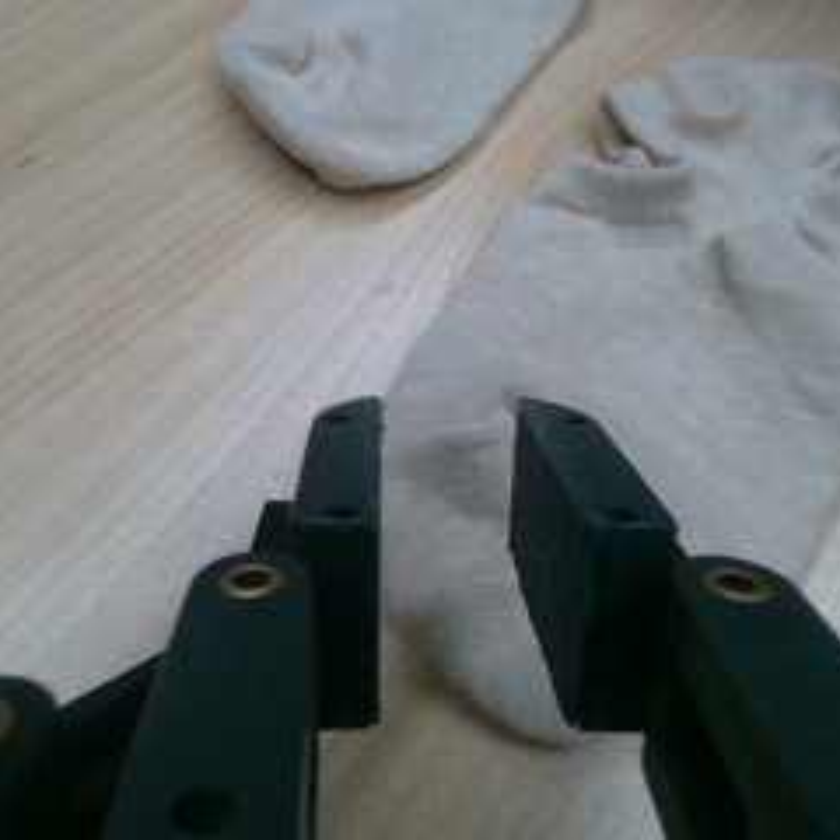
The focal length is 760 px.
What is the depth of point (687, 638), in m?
0.07
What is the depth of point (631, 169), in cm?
16.8
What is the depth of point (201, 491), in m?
0.14
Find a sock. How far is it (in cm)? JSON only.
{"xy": [687, 299], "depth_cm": 16.3}
